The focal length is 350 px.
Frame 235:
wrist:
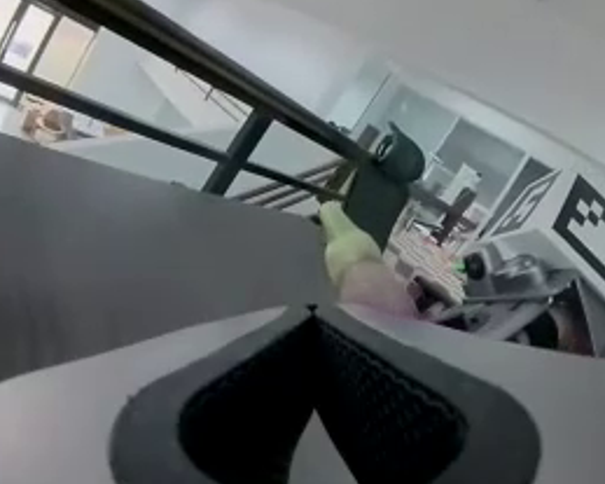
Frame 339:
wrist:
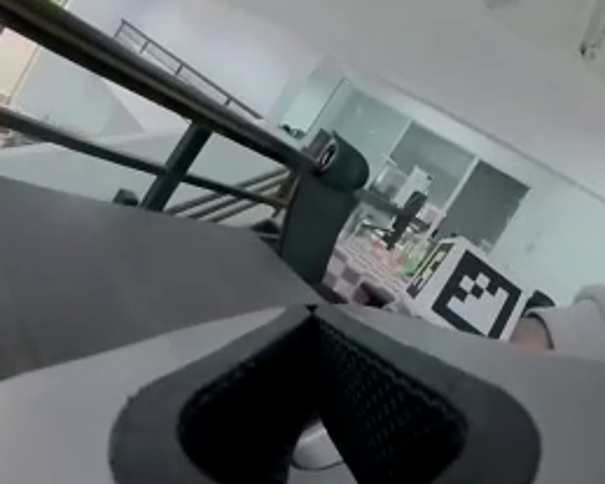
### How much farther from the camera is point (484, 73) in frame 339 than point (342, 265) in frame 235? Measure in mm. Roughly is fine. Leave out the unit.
2962

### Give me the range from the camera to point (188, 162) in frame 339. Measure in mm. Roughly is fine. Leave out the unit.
928

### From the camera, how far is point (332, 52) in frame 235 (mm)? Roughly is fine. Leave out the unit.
4416

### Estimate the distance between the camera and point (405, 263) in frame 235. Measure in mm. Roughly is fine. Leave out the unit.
1529

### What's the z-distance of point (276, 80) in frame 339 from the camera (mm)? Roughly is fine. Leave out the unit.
4524

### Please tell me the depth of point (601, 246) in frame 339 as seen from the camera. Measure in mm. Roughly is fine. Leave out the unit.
2757

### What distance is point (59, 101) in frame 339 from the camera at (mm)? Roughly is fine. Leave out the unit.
5377

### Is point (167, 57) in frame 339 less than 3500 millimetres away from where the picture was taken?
no

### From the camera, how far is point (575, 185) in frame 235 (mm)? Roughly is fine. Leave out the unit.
180

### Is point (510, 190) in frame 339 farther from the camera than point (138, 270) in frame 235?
yes

